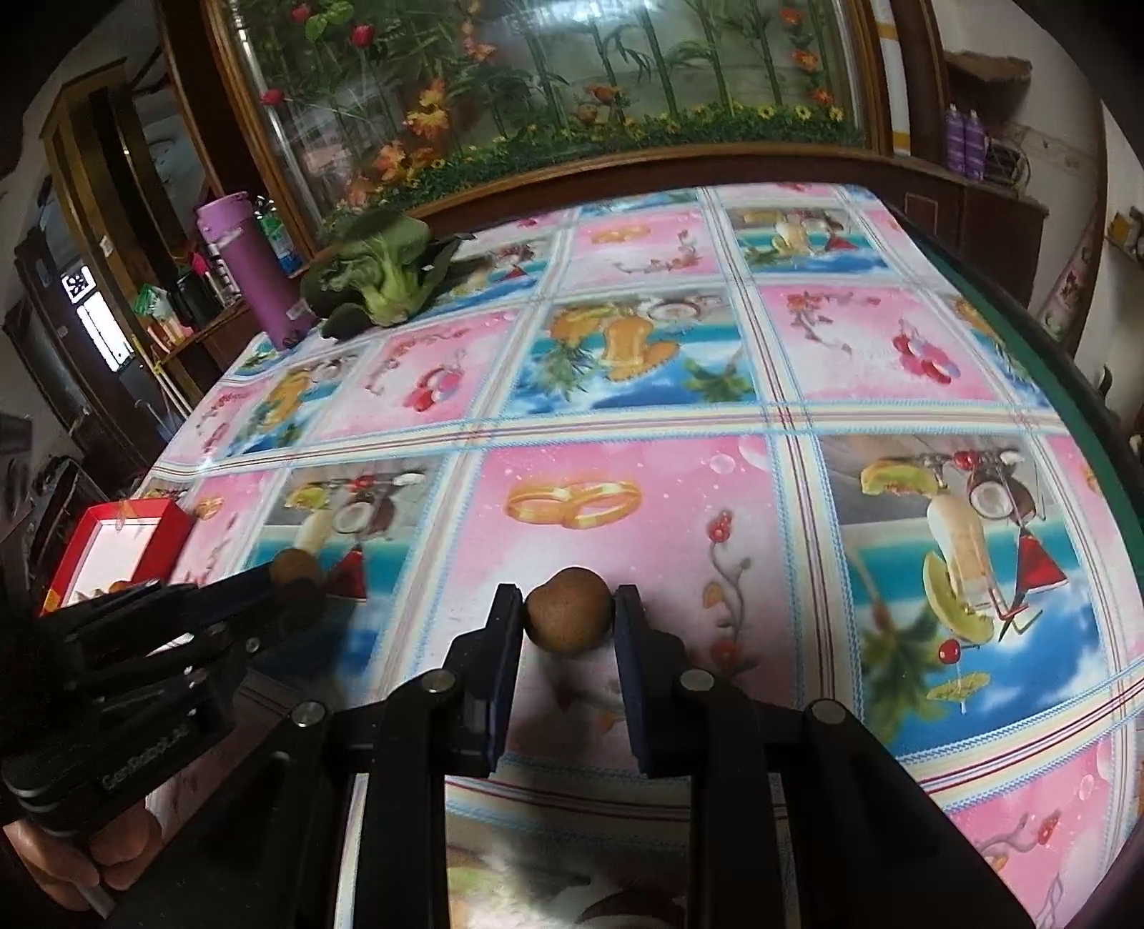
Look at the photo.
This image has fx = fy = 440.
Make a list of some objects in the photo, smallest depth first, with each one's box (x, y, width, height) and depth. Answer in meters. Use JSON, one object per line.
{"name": "green leafy vegetable", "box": [302, 209, 157, 129], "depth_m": 0.312}
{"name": "purple tumbler", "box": [196, 192, 121, 159], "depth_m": 0.331}

